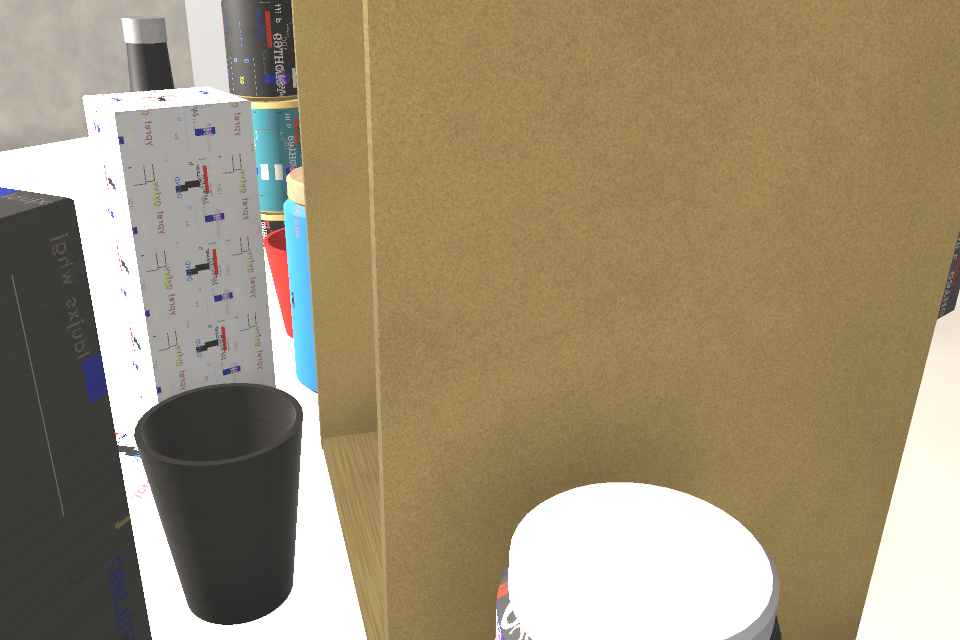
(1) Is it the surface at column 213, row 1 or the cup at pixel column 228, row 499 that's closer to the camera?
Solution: The cup at pixel column 228, row 499.
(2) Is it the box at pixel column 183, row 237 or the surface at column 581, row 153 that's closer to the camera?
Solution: The surface at column 581, row 153.
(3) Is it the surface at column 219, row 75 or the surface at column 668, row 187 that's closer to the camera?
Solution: The surface at column 668, row 187.
